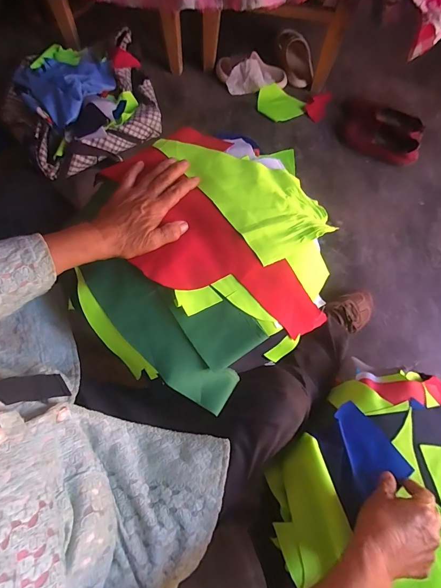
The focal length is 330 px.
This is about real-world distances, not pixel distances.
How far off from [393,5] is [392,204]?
46.4 centimetres

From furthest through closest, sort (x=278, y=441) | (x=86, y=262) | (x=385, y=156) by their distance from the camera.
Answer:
1. (x=385, y=156)
2. (x=278, y=441)
3. (x=86, y=262)

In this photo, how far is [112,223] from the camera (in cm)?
39.0

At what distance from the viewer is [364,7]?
79.3 cm

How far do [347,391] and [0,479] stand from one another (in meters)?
0.482

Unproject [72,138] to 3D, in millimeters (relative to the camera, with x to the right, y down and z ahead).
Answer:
(-410, -429, 846)

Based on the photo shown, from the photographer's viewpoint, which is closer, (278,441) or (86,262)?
(86,262)

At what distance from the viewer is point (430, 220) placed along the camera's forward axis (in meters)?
0.938

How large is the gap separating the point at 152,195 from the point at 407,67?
1010mm

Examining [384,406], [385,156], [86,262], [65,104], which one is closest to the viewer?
[86,262]

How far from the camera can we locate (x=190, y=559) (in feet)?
1.353

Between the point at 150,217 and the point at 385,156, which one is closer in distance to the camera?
the point at 150,217

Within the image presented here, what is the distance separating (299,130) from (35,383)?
977 mm

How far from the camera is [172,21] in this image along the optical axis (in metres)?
0.826

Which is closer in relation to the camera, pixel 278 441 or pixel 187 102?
pixel 278 441

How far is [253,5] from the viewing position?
661 mm

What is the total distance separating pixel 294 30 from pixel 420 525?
120.0cm

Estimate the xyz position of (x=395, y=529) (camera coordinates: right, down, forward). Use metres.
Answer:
(0.185, 0.250, 0.394)

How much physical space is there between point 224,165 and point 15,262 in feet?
0.949

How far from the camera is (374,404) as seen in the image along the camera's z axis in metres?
0.522

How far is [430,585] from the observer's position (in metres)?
0.479

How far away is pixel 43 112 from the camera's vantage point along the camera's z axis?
81.4 cm

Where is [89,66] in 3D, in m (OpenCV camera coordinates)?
(-0.390, -0.677, 0.895)
